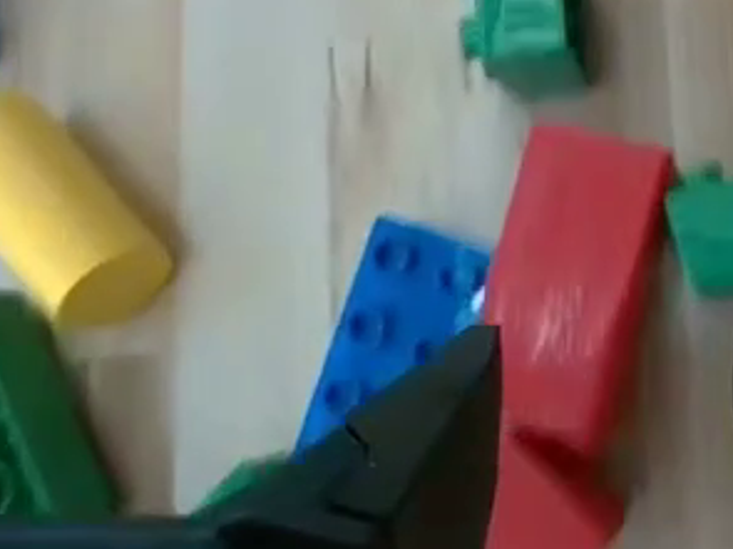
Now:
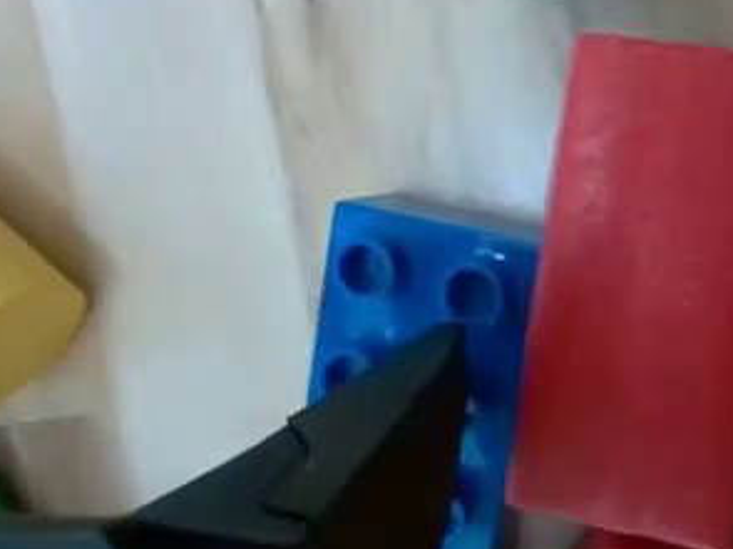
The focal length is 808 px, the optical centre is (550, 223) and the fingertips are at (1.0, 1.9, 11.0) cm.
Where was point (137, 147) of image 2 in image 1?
[231, 170]
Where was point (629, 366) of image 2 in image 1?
[545, 328]
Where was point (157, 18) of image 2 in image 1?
[264, 90]
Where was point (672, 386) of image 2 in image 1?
[570, 341]
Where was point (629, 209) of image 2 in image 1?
[551, 234]
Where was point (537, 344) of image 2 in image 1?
[491, 313]
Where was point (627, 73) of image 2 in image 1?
[559, 152]
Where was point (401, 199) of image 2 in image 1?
[415, 219]
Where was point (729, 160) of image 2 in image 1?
[611, 206]
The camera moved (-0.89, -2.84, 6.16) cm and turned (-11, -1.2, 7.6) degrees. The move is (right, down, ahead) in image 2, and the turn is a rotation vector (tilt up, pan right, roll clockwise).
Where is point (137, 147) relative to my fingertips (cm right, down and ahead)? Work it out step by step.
Match in image 1: (231, 170)
Lens distortion: small
With the camera's turn undone = (231, 170) rotated by (11, 1.2, -7.6) degrees = (228, 55)
Parallax in y = 55 - 147 = -92 px
Pixels from centre = 55 - 223 = -168 px
Depth = (focal length × move down - pixels from centre × move ahead) / parallax = (808 × (-2.84) - (-168) × 6.16) / (-92) = (-2294.72 - (-1034.88)) / (-92) = -1259.84 / (-92) = 13.7 cm
Right of the camera = (x - centre x) × depth / focal length = (137 - 550) × 13.7 / 808 = -7.0 cm
Down from the camera = (y - centre y) × depth / focal length = (147 - 223) × 13.7 / 808 = -1.3 cm
Offset = (right, down, depth) - fingertips = (-7.0, -1.3, 13.7) - (1.0, 1.9, 11.0) = (-8.0, -3.2, 2.7) cm
Would the fingertips close on that exact spot? no
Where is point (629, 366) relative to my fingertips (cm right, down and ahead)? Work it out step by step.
Match in image 1: (545, 328)
Lens distortion: small
With the camera's turn undone = (545, 328) rotated by (11, 1.2, -7.6) degrees = (565, 171)
Parallax in y = 171 - 366 = -195 px
Pixels from centre = 171 - 223 = -52 px
Depth = (focal length × move down - pixels from centre × move ahead) / parallax = (808 × (-2.84) - (-52) × 6.16) / (-195) = (-2294.72 - (-320.32)) / (-195) = -1974.4 / (-195) = 10.1 cm
Right of the camera = (x - centre x) × depth / focal length = (629 - 550) × 10.1 / 808 = 1.0 cm
Down from the camera = (y - centre y) × depth / focal length = (366 - 223) × 10.1 / 808 = 1.8 cm
Offset = (right, down, depth) - fingertips = (1.0, 1.8, 10.1) - (1.0, 1.9, 11.0) = (0.0, -0.1, -0.9) cm
Would the fingertips close on that exact spot? yes
